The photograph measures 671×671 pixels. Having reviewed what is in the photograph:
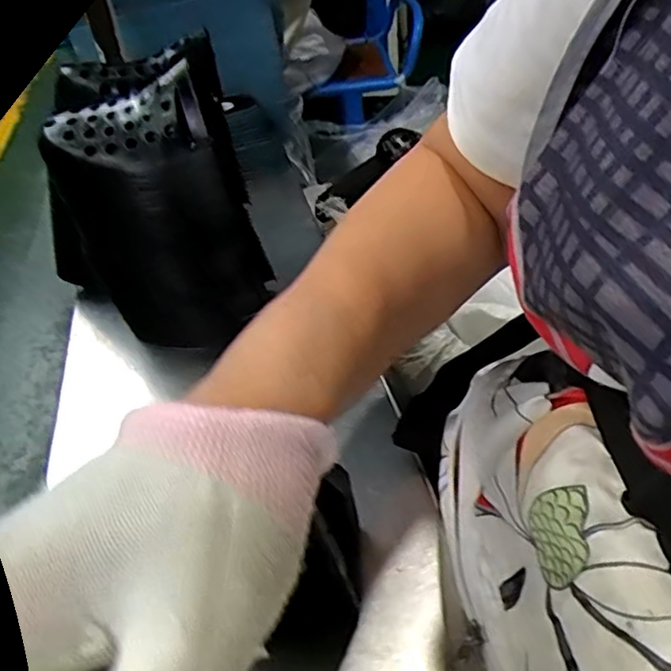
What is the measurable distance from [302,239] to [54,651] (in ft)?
1.759

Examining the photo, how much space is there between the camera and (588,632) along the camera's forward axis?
20.9 centimetres

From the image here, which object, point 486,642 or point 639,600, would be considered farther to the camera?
point 486,642

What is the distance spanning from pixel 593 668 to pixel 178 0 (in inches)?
24.18

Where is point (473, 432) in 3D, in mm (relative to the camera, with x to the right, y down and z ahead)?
(72, 50, 319)

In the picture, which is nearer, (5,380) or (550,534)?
(550,534)

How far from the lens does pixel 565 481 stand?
230 millimetres

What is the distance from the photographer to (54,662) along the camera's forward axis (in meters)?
0.128

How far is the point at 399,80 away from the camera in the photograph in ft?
4.554

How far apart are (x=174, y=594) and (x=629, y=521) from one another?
0.153 m

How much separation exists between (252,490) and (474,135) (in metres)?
0.192

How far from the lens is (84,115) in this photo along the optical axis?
398 millimetres

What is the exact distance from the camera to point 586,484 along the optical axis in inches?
8.75

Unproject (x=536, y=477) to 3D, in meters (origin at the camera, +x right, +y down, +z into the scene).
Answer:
(0.079, 0.056, 0.243)

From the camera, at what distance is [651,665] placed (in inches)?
7.33

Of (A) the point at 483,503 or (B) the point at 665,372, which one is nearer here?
(B) the point at 665,372

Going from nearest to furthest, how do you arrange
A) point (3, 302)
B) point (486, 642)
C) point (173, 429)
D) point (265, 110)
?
1. point (173, 429)
2. point (486, 642)
3. point (3, 302)
4. point (265, 110)

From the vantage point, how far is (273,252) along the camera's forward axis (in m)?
0.619

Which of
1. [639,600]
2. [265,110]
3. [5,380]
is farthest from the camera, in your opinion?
[265,110]

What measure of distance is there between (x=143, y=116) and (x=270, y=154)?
322 millimetres

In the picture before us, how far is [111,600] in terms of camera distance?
131 millimetres

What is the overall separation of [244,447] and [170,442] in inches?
0.71

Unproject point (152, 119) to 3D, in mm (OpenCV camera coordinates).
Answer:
(-116, -137, 388)
